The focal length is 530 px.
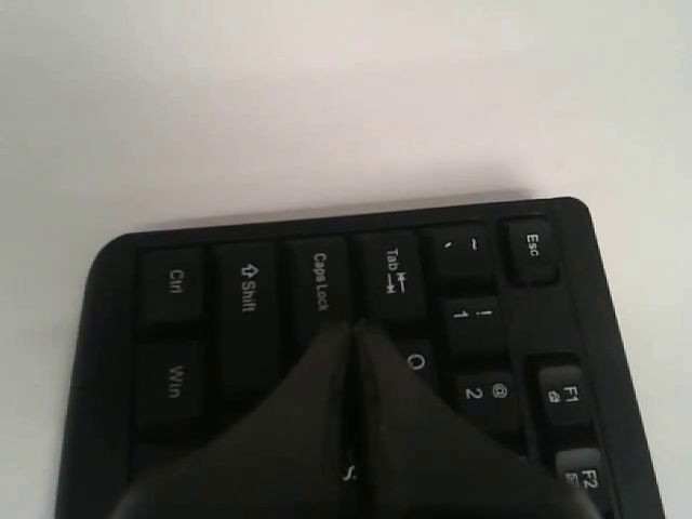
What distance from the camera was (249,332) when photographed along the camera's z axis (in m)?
0.133

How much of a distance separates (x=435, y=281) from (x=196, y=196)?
7.6cm

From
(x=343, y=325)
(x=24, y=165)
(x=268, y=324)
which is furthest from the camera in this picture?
(x=24, y=165)

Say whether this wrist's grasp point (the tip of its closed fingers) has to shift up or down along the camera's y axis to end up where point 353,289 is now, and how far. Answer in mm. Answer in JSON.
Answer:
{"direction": "up", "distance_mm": 20}

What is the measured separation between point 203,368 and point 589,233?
108mm

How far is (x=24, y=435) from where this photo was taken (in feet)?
0.457

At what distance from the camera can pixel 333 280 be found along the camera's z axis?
138 millimetres

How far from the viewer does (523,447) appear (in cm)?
12.6

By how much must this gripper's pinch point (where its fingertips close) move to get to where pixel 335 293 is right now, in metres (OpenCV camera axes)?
(-0.004, -0.019, 0.016)

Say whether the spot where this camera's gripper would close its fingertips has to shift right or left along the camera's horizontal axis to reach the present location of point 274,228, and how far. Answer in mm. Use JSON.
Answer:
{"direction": "left", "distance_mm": 21}

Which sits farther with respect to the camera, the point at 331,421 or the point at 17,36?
the point at 17,36

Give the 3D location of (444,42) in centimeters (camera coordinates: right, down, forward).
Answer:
(3.3, -6.6, 18.0)

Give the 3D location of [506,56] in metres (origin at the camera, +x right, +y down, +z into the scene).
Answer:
(0.054, -0.060, 0.179)

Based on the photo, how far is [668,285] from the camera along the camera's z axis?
0.158m

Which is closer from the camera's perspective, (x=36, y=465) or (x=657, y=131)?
(x=36, y=465)

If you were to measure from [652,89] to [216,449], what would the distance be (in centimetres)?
17.8

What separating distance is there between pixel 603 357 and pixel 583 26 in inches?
4.50

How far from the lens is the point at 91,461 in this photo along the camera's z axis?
0.128 metres

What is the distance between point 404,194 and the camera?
0.163 m

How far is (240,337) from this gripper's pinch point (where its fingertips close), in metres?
0.032

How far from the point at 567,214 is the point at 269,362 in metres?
0.090

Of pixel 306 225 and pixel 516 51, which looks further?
pixel 516 51

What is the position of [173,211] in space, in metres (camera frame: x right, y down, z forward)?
(-0.051, -0.008, 0.159)

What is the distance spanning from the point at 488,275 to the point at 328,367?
64 mm

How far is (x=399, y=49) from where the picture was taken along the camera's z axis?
0.179 metres

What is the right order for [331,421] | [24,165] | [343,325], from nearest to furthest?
[331,421] → [343,325] → [24,165]

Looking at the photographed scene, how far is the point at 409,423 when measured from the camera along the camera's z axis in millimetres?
73
